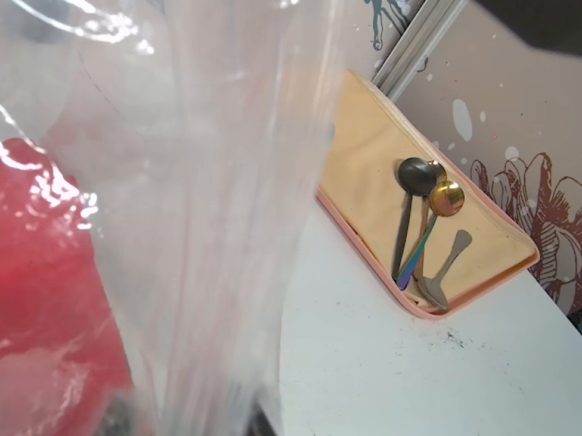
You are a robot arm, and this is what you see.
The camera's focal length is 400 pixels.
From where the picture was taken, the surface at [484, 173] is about 70.9 cm away.
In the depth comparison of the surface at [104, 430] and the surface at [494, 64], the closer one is the surface at [104, 430].
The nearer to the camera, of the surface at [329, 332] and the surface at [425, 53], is the surface at [329, 332].
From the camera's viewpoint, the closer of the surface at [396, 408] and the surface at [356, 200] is the surface at [396, 408].
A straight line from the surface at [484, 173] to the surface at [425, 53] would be 21.9 cm long.
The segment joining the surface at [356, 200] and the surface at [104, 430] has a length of 46.7 cm.
